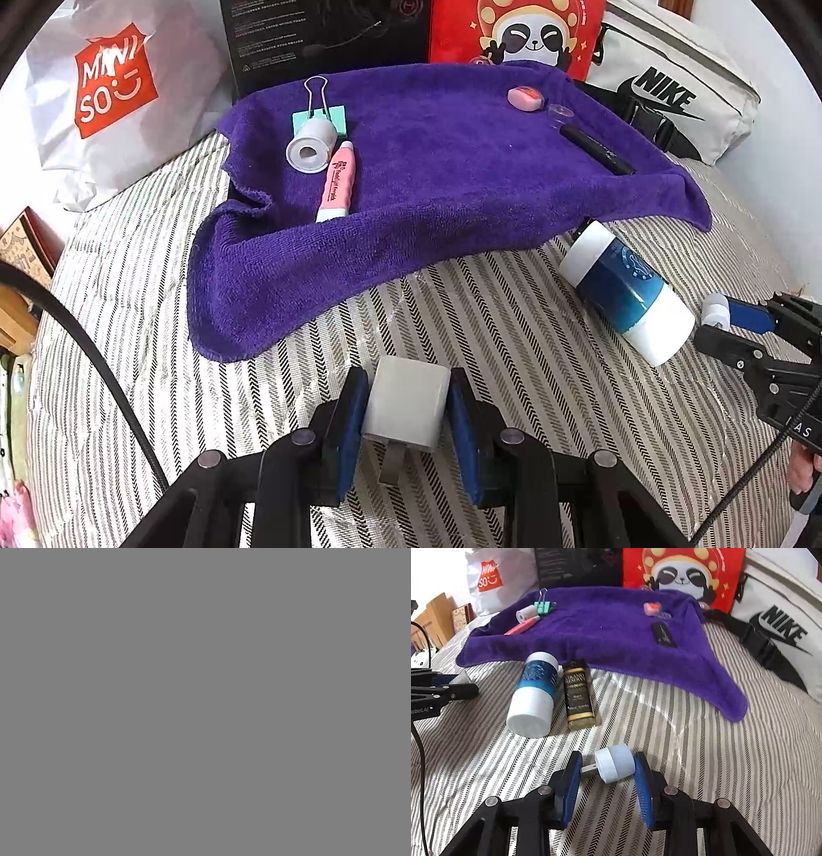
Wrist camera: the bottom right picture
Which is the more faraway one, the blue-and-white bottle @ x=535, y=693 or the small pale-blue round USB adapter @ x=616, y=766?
The blue-and-white bottle.

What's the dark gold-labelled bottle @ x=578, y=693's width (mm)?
22 mm.

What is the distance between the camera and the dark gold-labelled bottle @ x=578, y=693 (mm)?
154 mm.

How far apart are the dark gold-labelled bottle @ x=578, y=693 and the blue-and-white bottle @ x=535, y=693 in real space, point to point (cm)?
4.0 cm.

